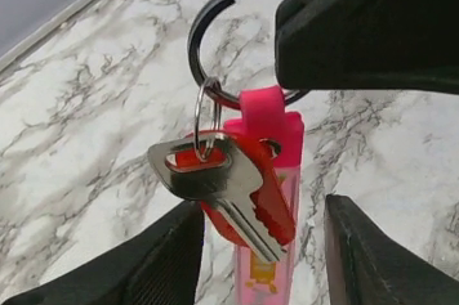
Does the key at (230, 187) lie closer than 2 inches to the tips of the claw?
yes
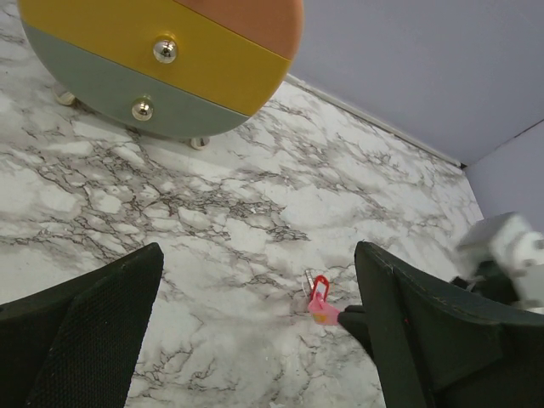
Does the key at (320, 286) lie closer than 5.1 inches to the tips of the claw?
no
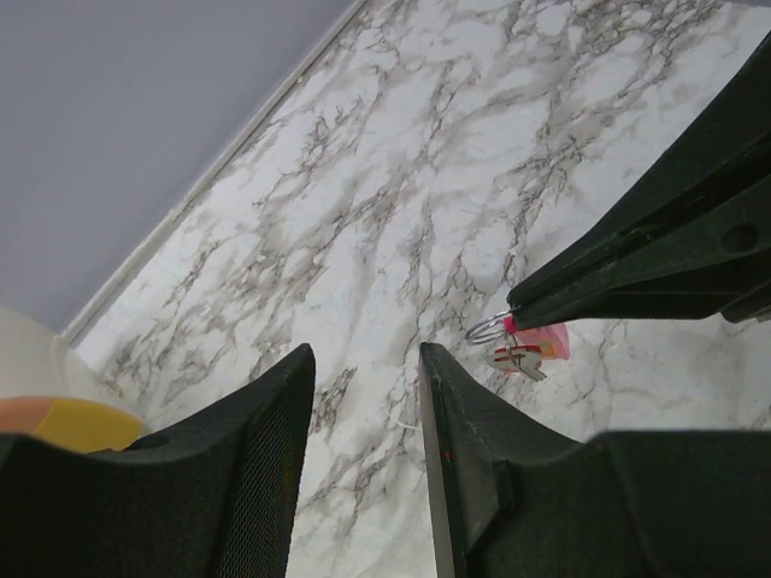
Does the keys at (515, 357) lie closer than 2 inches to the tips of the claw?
no
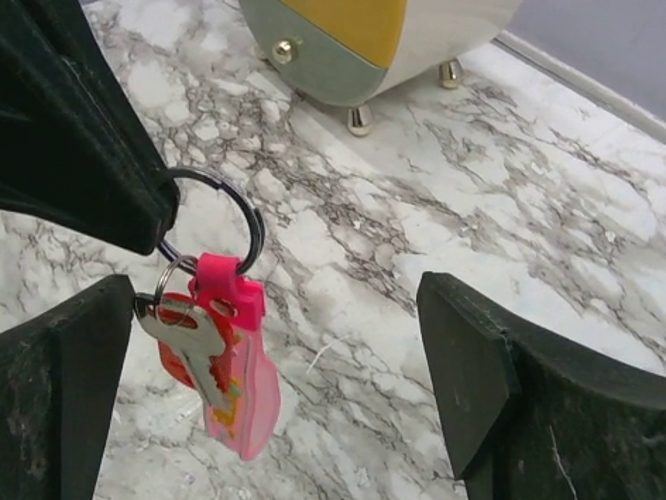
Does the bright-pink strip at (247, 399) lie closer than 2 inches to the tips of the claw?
yes
